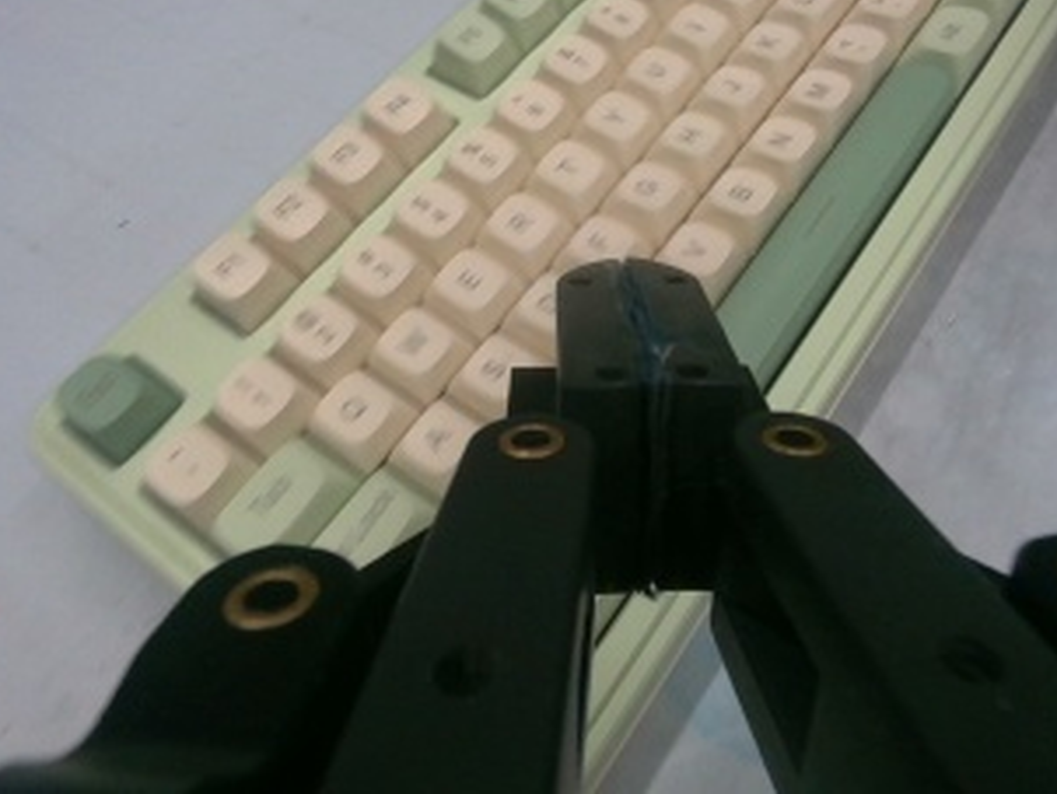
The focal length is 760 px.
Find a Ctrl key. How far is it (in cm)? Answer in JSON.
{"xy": [120, 400], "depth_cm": 15.6}
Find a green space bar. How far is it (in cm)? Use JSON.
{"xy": [799, 264], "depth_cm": 16.3}
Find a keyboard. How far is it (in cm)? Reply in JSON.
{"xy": [722, 117], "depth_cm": 18.7}
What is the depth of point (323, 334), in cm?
16.2
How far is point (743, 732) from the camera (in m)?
0.15
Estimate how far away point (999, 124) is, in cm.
18.8
